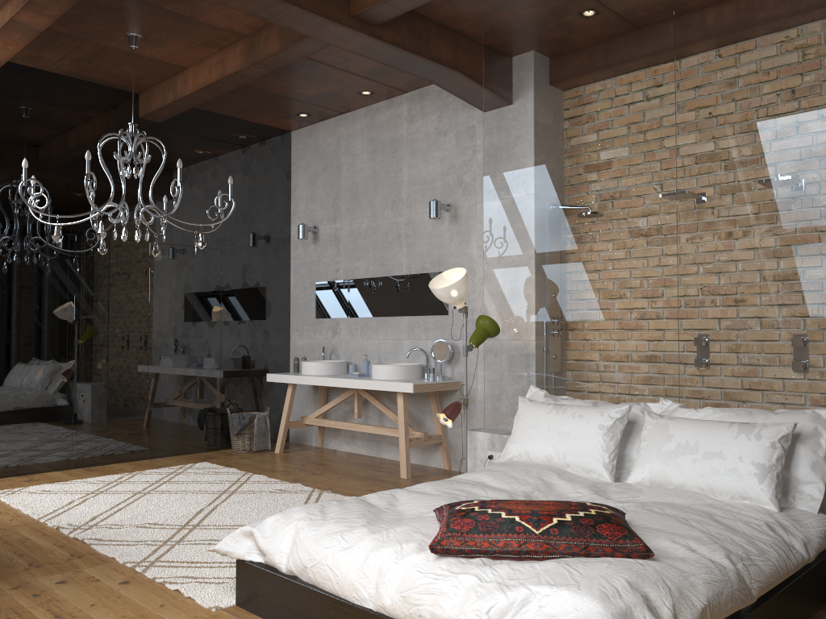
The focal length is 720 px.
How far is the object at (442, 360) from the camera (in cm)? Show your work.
Edges: (433, 342), (443, 378)
Physical size ≈ 31.6 cm
Size in pixels = √((443 − 433)² + (378 − 342)²) = 37 px
Distance = focal length × physical size ÷ size in pixels = 720 × 31.6 ÷ 37 = 614.9 cm
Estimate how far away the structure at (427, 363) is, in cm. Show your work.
Edges: (406, 354), (428, 379)
Physical size ≈ 29.0 cm
Size in pixels = √((428 − 406)² + (379 − 354)²) = 33 px
Distance = focal length × physical size ÷ size in pixels = 720 × 29.0 ÷ 33 = 632.7 cm
